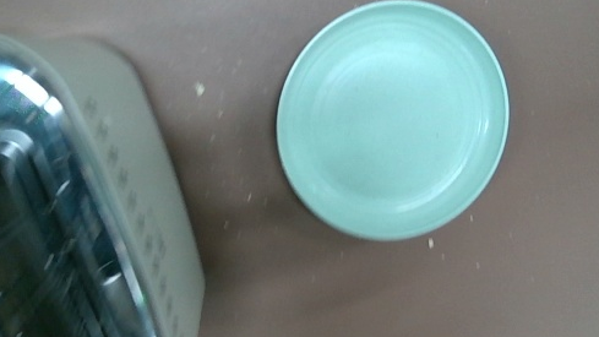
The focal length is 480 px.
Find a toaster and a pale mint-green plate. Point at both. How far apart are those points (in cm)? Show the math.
Toaster: at (56, 219), depth ≈ 21.6 cm
Pale mint-green plate: at (393, 107), depth ≈ 40.8 cm
Offset across the image ≈ 20.1 cm
Depth offset = 40.8 − 21.6 = 19.2 cm
Distance = √(offset across the image² + depth offset²) = √(20.1² + 19.2²) = 27.8 cm
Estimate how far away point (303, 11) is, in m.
0.383
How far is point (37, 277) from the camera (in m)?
0.265
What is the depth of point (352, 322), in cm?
46.4
